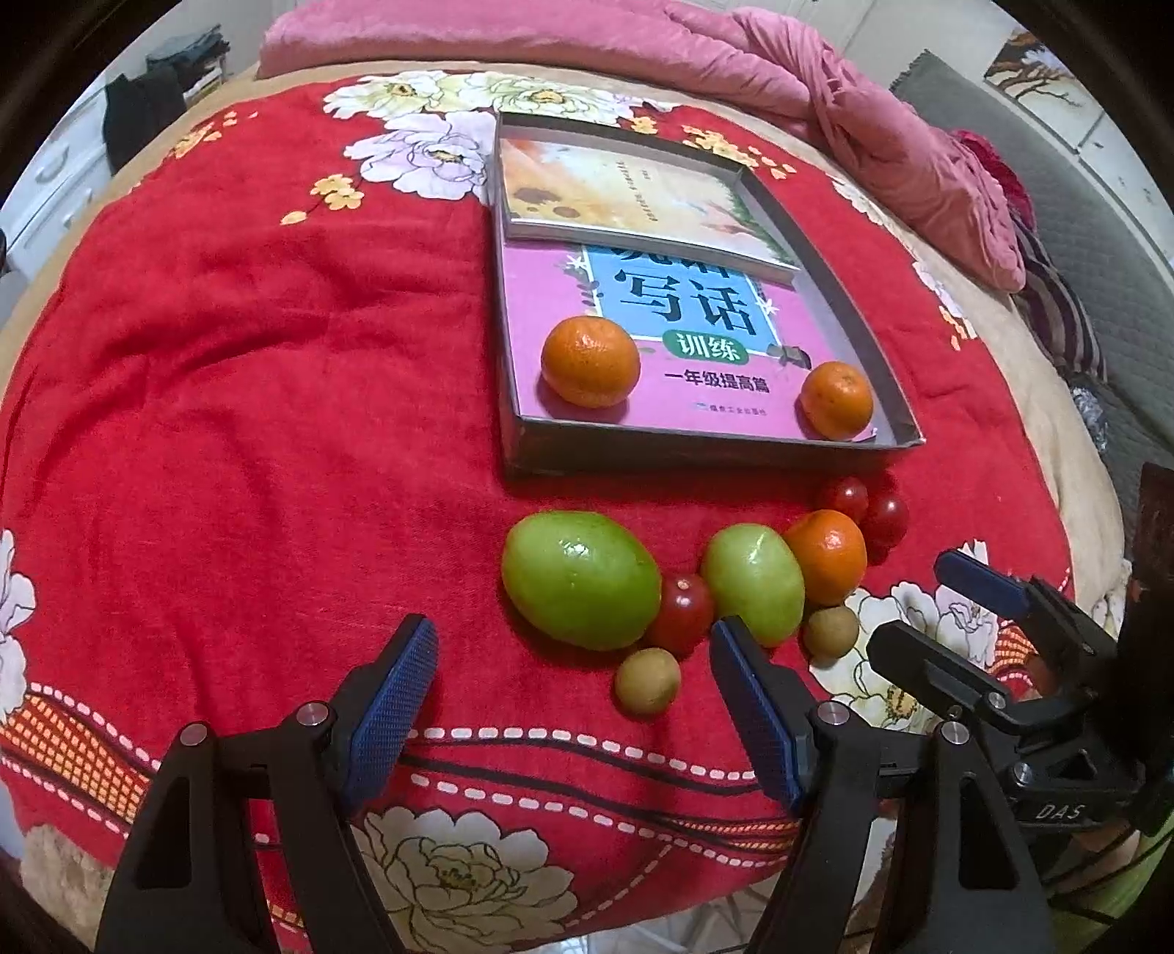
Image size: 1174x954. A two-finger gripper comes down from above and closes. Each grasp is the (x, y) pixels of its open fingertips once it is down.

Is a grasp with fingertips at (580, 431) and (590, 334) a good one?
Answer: Yes

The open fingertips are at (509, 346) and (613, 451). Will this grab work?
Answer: No

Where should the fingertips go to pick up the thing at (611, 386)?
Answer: [[550, 323], [652, 418]]

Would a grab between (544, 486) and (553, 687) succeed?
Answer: Yes

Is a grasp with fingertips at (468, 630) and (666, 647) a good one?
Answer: No

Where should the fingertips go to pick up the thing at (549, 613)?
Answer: [[475, 567], [668, 589]]

